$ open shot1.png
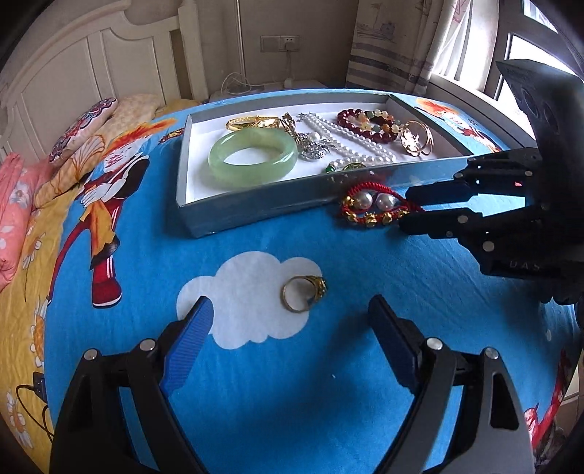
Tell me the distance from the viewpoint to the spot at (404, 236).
About 0.151 meters.
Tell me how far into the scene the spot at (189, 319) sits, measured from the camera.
About 0.088 meters.
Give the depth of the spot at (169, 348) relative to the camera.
About 0.069 meters.
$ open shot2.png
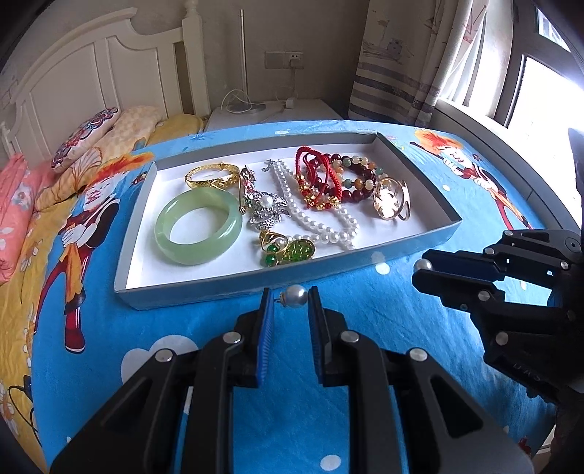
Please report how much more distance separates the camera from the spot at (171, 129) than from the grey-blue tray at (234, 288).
About 0.566 meters.
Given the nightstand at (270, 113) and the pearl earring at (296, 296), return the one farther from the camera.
The nightstand.
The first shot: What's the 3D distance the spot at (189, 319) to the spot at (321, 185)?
About 0.114 meters.
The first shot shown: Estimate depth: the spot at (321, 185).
About 0.146 meters.
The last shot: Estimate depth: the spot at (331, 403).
About 0.109 meters.
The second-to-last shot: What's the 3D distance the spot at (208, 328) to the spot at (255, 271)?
About 0.046 meters.
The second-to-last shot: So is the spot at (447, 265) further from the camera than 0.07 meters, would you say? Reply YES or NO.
YES.
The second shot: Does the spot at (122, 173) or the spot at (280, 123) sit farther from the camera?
The spot at (280, 123).
